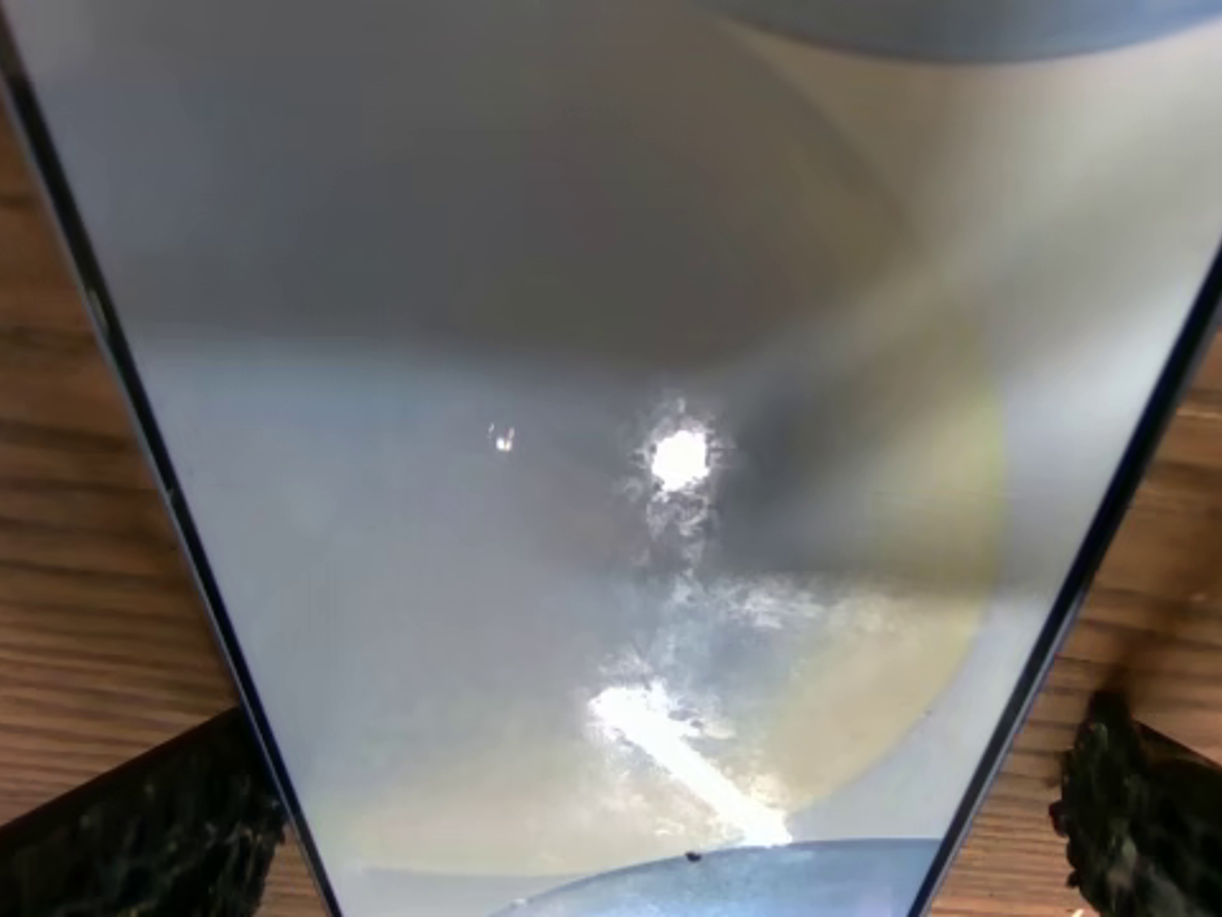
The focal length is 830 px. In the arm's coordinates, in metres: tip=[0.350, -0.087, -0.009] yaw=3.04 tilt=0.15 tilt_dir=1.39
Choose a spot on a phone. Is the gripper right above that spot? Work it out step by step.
Phone: pixel (655, 317)
Where the gripper would land: (681, 753)
Gap right in the image ≈ -0.003 m
Gap up in the image ≈ 0.056 m
Image right, in the arm's axes = (cos(yaw), sin(yaw)) = (cos(3.04), sin(3.04)) = (-0.995, 0.101)
Image up, in the arm's axes = (-sin(yaw), cos(yaw)) = (-0.101, -0.995)
Move = gap right · image right + gap up · image up = -0.003 · (-0.995, 0.101) + 0.056 · (-0.101, -0.995) = (-0.003, -0.056) m
Goal = tip + move = (0.350, -0.087) + (-0.003, -0.056) = (0.347, -0.143) m
Length of the move = √((-0.003)² + (-0.056)²) = 0.056 m
Lined up (within 0.02 m)? 0.056 ≥ 0.02, so no
